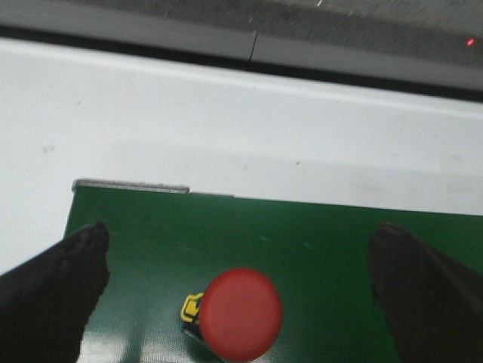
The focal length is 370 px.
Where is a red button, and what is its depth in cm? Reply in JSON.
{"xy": [240, 309], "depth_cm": 15.7}
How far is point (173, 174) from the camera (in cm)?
34.6
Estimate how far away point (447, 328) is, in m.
0.075
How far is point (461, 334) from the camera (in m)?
0.070
